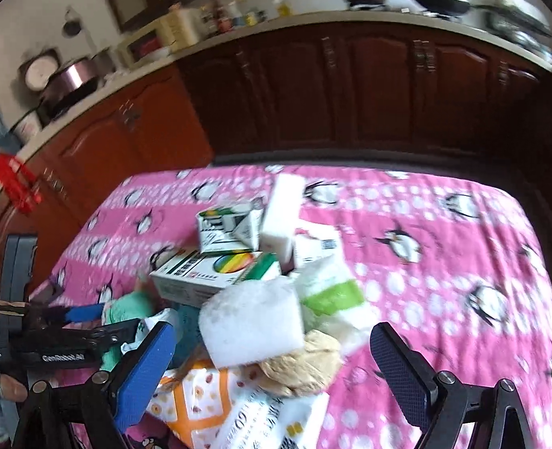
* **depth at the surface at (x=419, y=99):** 902 millimetres.
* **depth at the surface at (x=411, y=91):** 893 millimetres.
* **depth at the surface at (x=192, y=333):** 171 millimetres.
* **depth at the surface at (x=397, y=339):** 83 millimetres.
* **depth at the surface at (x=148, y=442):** 141 millimetres.
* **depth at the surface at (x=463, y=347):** 146 millimetres.
